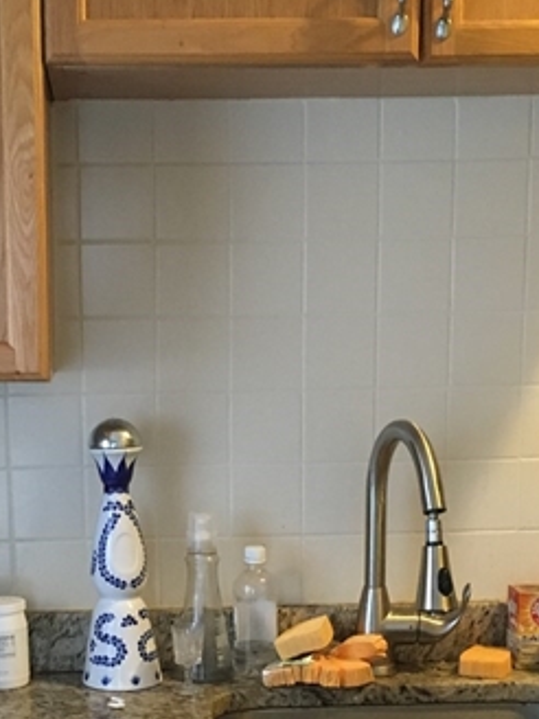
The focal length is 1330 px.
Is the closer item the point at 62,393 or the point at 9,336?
the point at 9,336

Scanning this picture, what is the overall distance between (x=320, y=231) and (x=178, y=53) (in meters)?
0.44

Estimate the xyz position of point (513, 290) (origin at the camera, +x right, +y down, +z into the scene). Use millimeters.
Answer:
(362, -98, 2058)

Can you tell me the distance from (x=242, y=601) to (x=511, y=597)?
41cm

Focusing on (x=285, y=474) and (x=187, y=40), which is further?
(x=285, y=474)

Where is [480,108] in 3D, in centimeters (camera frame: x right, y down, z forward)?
(30, -36, 204)

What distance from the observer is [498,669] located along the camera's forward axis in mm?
1928

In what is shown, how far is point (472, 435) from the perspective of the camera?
6.76 ft

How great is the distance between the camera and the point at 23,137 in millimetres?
1650

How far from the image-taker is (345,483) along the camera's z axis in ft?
6.69

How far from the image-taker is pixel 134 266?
1.99 metres

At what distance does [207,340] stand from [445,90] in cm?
49

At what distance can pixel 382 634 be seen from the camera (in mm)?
1942

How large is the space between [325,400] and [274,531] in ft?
0.70

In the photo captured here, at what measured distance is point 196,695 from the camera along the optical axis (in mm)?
1836

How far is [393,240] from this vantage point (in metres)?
2.04

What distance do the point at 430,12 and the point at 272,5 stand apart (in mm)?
190

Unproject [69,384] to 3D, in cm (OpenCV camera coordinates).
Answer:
(-30, 4, 199)

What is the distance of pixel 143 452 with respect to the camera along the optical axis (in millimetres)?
2006

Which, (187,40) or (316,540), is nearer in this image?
(187,40)

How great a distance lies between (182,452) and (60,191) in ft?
1.38
